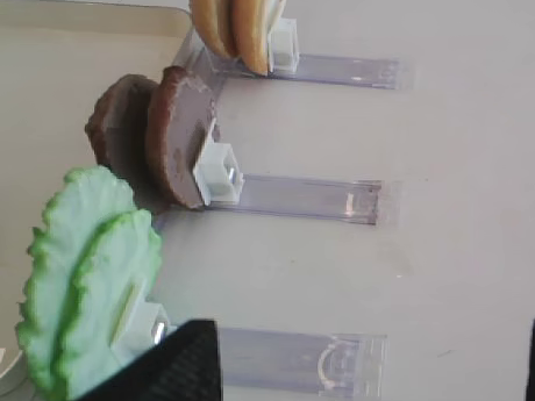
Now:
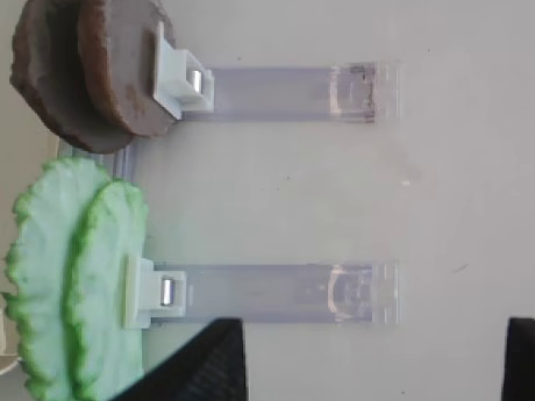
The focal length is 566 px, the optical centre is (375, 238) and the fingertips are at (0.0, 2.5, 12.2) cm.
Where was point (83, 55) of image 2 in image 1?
[150, 115]
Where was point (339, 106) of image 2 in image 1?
[351, 209]
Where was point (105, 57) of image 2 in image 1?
[167, 117]
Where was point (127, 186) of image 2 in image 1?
[151, 225]
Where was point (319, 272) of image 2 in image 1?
[309, 342]
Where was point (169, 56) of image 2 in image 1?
[212, 147]
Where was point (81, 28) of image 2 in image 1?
[155, 96]
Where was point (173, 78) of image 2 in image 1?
[213, 162]
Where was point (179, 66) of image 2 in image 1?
[220, 155]
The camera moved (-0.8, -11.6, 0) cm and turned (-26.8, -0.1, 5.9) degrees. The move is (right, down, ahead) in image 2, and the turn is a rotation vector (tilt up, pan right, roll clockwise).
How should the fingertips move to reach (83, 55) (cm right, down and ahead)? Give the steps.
Match in image 1: (150, 115)
Lens distortion: small
With the camera's turn undone = (150, 115) rotated by (26.8, 0.1, -5.9) degrees = (66, -187)
Shift in y = -187 − 55 = -242 px
Pixels from centre = -187 − 238 = -425 px
Depth = (focal length × move down − pixels from centre × move ahead) ÷ shift = (566 × (-11.6) − (-425) × 0) ÷ (-242) = (-6565.6 − 0) ÷ (-242) = -6565.6 ÷ (-242) = 27.1 cm
Right of the camera ≈ -13.8 cm
Down from the camera ≈ -8.7 cm
Offset = (right, down, depth) − fingertips = (-13.8, -8.7, 27.1) − (0.0, 2.5, 12.2) = (-13.8, -11.2, 14.9) cm
Between the fingers? no
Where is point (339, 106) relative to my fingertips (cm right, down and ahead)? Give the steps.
Match in image 1: (351, 209)
Lens distortion: small
With the camera's turn undone = (351, 209) rotated by (26.8, 0.1, -5.9) degrees = (330, -81)
Shift in y = -81 − 106 = -187 px
Pixels from centre = -81 − 238 = -319 px
Depth = (focal length × move down − pixels from centre × move ahead) ÷ shift = (566 × (-11.6) − (-319) × 0) ÷ (-187) = (-6565.6 − 0) ÷ (-187) = -6565.6 ÷ (-187) = 35.1 cm
Right of the camera = (x − centre x) × depth ÷ focal length = (339 − 375) × 35.1 ÷ 566 = -2.2 cm
Down from the camera = (y − centre y) × depth ÷ focal length = (106 − 238) × 35.1 ÷ 566 = -8.2 cm
Offset = (right, down, depth) − fingertips = (-2.2, -8.2, 35.1) − (0.0, 2.5, 12.2) = (-2.2, -10.7, 22.9) cm
Between the fingers? no
